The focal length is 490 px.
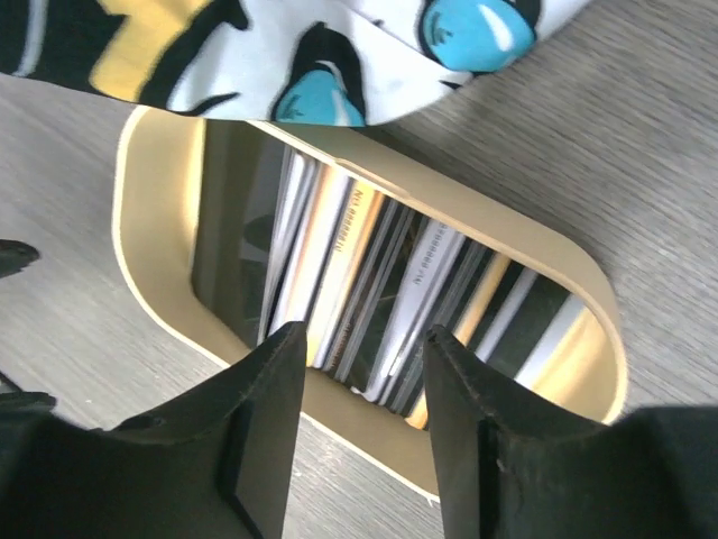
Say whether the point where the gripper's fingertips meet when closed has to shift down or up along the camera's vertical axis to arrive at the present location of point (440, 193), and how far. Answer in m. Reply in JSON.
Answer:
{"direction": "up", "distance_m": 0.043}

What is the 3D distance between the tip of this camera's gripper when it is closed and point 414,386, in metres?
0.047

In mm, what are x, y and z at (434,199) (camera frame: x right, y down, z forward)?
(22, -20, 142)

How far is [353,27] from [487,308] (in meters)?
0.098

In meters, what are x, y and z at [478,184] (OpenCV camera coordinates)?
(0.043, -0.030, 0.172)

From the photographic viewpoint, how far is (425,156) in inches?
6.94

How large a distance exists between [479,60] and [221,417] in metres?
0.103

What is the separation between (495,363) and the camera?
0.178 meters

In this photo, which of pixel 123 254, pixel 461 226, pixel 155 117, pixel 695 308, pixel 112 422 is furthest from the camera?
pixel 112 422

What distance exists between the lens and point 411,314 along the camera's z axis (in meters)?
0.172

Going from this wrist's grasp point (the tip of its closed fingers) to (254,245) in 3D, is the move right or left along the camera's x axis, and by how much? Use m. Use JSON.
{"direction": "left", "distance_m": 0.039}

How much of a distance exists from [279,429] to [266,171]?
0.094 metres

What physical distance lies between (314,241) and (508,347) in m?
0.079

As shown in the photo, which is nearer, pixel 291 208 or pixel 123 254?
pixel 291 208

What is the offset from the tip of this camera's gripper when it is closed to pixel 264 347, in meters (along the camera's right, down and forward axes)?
(-0.024, -0.001, -0.029)

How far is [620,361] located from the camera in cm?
12.9

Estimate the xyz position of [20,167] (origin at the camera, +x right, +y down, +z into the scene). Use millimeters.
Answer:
(-191, -57, 278)

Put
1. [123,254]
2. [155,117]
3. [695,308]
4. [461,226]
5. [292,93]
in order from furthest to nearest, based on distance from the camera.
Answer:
[123,254]
[155,117]
[695,308]
[461,226]
[292,93]

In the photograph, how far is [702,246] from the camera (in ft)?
0.489

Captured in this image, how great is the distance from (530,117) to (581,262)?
5.0cm

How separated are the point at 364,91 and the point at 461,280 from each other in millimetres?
69

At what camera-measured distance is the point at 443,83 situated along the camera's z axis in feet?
0.425

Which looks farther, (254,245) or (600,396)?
(254,245)

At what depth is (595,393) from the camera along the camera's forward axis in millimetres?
155

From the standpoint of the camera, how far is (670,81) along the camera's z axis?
13.8 cm

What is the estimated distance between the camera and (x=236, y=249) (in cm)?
18.8

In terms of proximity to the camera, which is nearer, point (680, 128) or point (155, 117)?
point (680, 128)
